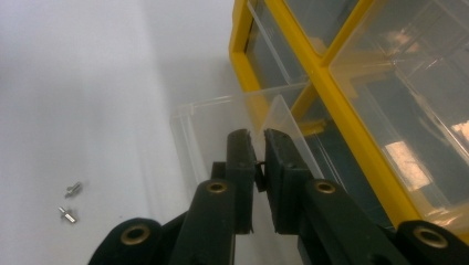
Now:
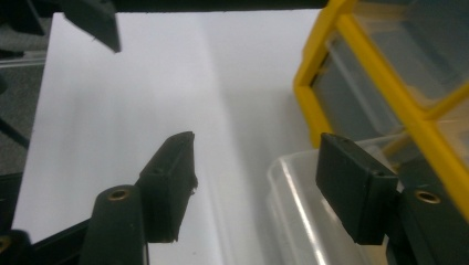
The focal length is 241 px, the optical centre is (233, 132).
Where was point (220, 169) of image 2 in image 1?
[153, 135]
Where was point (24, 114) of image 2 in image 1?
out of view
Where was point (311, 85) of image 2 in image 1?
[245, 51]
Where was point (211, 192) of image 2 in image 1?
[143, 157]
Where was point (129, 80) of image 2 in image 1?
[56, 51]
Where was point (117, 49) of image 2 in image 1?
moved
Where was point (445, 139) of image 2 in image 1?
[335, 82]
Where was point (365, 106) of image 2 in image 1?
[278, 61]
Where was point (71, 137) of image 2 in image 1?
out of view
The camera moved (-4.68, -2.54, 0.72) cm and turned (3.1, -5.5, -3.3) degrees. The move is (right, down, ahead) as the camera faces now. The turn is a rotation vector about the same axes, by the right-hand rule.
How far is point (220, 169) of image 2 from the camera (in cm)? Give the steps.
In image 1: (153, 135)
Lens distortion: small
Corrected for the turn = (153, 135) rotated by (-3.1, 5.5, 3.3) degrees = (177, 144)
Disparity in x = 177 - 220 = -43 px
Pixels from centre = 177 - 233 = -56 px
Depth = (focal length * move right - pixels from centre * move ahead) / disparity = (241 * (-4.68) - (-56) * 0.72) / (-43) = (-1127.88 - (-40.32)) / (-43) = -1087.56 / (-43) = 25.3 cm
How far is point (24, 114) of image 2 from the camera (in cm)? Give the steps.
In image 1: out of view, so can't triangulate
Estimated depth ~ 94.0 cm
